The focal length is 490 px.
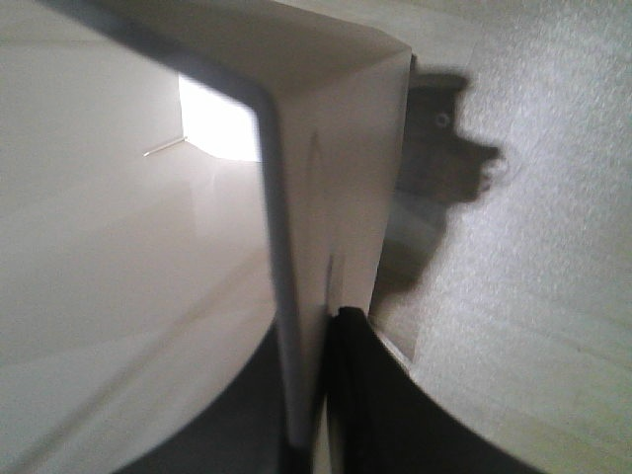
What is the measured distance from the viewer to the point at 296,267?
74mm

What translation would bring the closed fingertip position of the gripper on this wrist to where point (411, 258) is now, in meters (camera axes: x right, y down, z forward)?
(0.128, 0.021, 0.551)

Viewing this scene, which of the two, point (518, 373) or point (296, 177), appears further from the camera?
point (518, 373)

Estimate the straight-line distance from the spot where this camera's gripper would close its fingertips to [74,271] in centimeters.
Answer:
24.1

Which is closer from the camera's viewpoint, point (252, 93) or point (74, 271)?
point (252, 93)

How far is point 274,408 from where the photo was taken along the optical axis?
74mm

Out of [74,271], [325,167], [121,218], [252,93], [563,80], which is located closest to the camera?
[252,93]

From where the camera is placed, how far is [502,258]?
2.100ft

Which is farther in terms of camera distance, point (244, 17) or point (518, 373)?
point (518, 373)

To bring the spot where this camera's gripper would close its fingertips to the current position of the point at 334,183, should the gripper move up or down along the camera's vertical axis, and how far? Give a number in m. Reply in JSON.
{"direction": "up", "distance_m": 0.038}

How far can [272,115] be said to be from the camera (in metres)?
0.060

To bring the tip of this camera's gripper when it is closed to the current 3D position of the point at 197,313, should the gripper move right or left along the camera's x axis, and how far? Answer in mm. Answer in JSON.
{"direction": "left", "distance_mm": 70}

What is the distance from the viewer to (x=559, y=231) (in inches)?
23.94

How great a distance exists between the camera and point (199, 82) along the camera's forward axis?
67 millimetres

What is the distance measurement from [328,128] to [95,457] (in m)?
0.163

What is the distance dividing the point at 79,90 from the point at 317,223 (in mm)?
361

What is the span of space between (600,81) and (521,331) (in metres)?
0.321

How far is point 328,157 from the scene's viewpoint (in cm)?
9.0

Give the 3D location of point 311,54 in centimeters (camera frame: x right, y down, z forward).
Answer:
(-0.1, -3.2, 9.4)

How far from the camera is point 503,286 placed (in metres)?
0.647

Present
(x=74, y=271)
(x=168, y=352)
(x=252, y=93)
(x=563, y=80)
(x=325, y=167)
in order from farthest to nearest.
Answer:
1. (x=563, y=80)
2. (x=74, y=271)
3. (x=168, y=352)
4. (x=325, y=167)
5. (x=252, y=93)

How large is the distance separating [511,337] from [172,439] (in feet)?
2.176

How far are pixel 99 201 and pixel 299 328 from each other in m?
0.334

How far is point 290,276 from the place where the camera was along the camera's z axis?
2.90 inches

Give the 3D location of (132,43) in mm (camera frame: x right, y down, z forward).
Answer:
(-25, -24, 68)

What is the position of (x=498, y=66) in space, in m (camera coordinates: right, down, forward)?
(0.214, -0.184, 0.588)

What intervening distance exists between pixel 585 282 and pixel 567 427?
0.198 m
